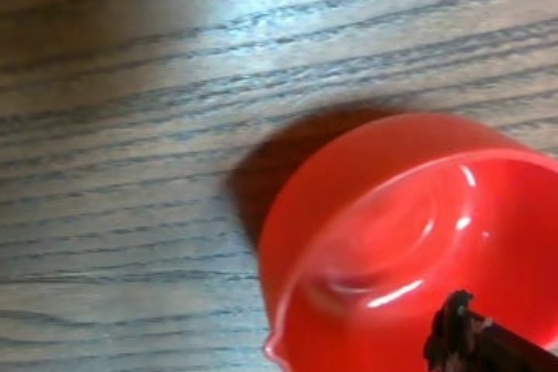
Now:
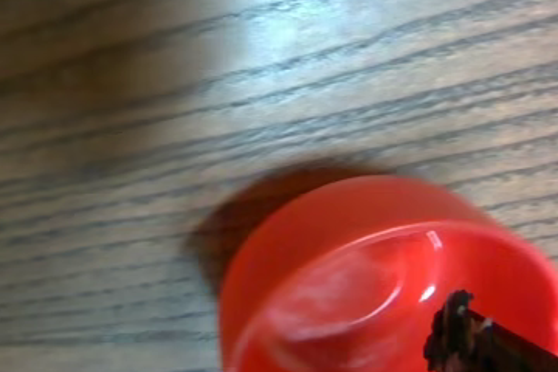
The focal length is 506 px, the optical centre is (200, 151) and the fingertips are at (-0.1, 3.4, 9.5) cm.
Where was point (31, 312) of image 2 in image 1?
[62, 249]
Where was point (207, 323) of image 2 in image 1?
[239, 263]
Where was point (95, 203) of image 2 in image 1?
[133, 138]
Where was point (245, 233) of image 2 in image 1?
[283, 173]
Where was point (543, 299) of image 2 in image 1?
out of view
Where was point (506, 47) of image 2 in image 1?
out of view
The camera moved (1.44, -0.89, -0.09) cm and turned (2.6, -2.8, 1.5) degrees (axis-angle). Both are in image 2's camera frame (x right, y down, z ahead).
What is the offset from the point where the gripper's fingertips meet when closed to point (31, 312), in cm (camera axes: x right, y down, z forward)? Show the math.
Same point in image 1: (62, 249)
Lens distortion: small
Corrected for the turn = (62, 249) rotated by (-2.6, 2.8, -1.5) degrees = (90, 275)
Disparity in x = 90 - 31 = 59 px
Pixels from centre = 90 - 200 = -110 px
Depth = (focal length · move right - pixels from centre · move ahead) / disparity = (506 · 1.44 - (-110) · (-0.09)) / 59 = (728.64 - 9.9) / 59 = 718.74 / 59 = 12.2 cm
Right of the camera = (x - centre x) · depth / focal length = (31 - 200) · 12.2 / 506 = -4.1 cm
Down from the camera = (y - centre y) · depth / focal length = (312 - 151) · 12.2 / 506 = 3.9 cm
Offset = (right, down, depth) - fingertips = (-4.1, 3.9, 12.2) - (-0.1, 3.4, 9.5) = (-4.0, 0.5, 2.7) cm
Between the fingers? no
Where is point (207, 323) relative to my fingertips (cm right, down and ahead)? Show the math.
Same point in image 1: (239, 263)
Lens distortion: small
Corrected for the turn = (239, 263) rotated by (-2.6, 2.8, -1.5) degrees = (268, 287)
Disparity in x = 268 - 207 = 61 px
Pixels from centre = 268 - 200 = 68 px
Depth = (focal length · move right - pixels from centre · move ahead) / disparity = (506 · 1.44 - 68 · (-0.09)) / 61 = (728.64 - (-6.12)) / 61 = 734.76 / 61 = 12.0 cm
Right of the camera = (x - centre x) · depth / focal length = (207 - 200) · 12.0 / 506 = 0.2 cm
Down from the camera = (y - centre y) · depth / focal length = (323 - 151) · 12.0 / 506 = 4.1 cm
Offset = (right, down, depth) - fingertips = (0.2, 4.1, 12.0) - (-0.1, 3.4, 9.5) = (0.3, 0.7, 2.5) cm
Between the fingers? no
